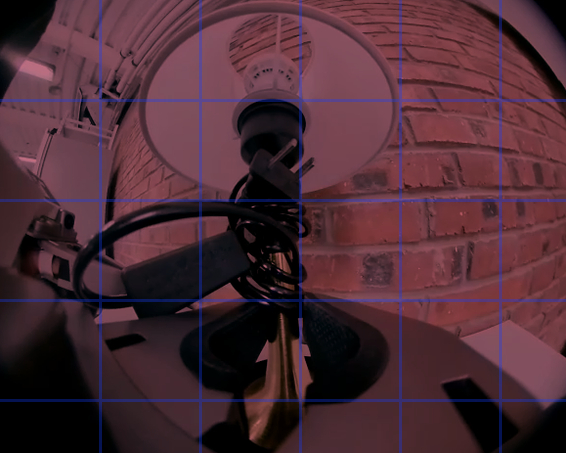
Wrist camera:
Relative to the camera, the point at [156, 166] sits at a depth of 36.9 centimetres.
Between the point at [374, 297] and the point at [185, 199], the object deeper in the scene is the point at [185, 199].
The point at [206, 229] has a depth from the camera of 26.0 centimetres.
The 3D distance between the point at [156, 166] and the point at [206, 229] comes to 34.4 centimetres.
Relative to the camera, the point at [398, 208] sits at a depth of 14.5 centimetres.
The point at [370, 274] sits 15.7 centimetres from the camera.
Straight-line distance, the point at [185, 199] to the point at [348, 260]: 33.8 centimetres.
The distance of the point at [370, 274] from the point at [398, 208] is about 8.4 centimetres.
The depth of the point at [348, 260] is 16.8 centimetres.
